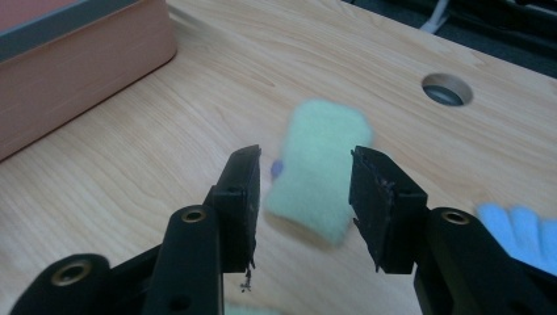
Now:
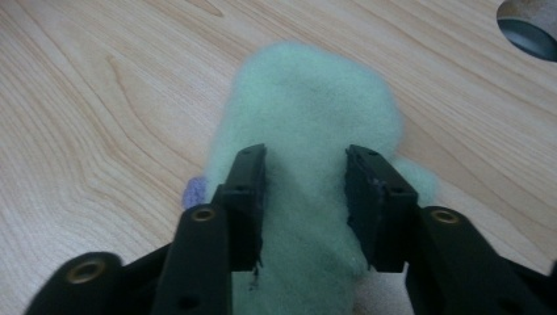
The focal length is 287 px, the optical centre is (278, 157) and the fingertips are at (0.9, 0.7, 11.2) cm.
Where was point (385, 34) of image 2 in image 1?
[363, 94]
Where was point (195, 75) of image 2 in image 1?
[264, 116]
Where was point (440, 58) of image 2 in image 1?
[393, 105]
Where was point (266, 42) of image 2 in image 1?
[300, 99]
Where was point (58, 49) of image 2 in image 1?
[188, 104]
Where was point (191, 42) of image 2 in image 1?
[259, 99]
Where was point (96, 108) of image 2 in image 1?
[214, 131]
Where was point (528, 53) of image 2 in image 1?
[439, 102]
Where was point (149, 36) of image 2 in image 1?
[236, 96]
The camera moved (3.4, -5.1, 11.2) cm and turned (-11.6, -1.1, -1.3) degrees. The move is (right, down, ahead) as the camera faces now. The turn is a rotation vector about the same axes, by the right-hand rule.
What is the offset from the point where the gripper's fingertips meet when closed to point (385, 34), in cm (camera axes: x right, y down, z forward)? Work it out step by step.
Match in image 1: (363, 94)
Lens distortion: small
Without the rotation = (363, 94) rotated by (11.6, 1.1, 1.3) degrees = (377, 31)
Parallax in x = 377 - 385 = -8 px, too small to triangulate
Estimated depth ≈ 15.1 cm
Right of the camera = (x - centre x) × depth / focal length = (385 - 278) × 15.1 / 287 = 5.6 cm
Down from the camera = (y - centre y) × depth / focal length = (34 - 157) × 15.1 / 287 = -6.5 cm
From the fingertips = (right, down, depth) - fingertips = (5.6, -6.5, 15.1) - (0.9, 0.7, 11.2) = (4.7, -7.2, 3.9) cm
Between the fingers? no
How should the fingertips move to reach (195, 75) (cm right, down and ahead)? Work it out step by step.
Match in image 1: (264, 116)
Lens distortion: small
Without the rotation = (264, 116) rotated by (11.6, 1.1, 1.3) degrees = (271, 54)
Parallax in x = 271 - 195 = 76 px
Pixels from centre = 271 - 278 = -7 px
Depth = (focal length × move right - pixels from centre × move ahead) / parallax = (287 × 3.4 - (-7) × 11.2) / 76 = (975.8 - (-78.4)) / 76 = 1054.2 / 76 = 13.9 cm
Right of the camera = (x - centre x) × depth / focal length = (195 - 278) × 13.9 / 287 = -4.0 cm
Down from the camera = (y - centre y) × depth / focal length = (75 - 157) × 13.9 / 287 = -4.0 cm
From the fingertips = (right, down, depth) - fingertips = (-4.0, -4.0, 13.9) - (0.9, 0.7, 11.2) = (-4.9, -4.7, 2.7) cm
Between the fingers? no
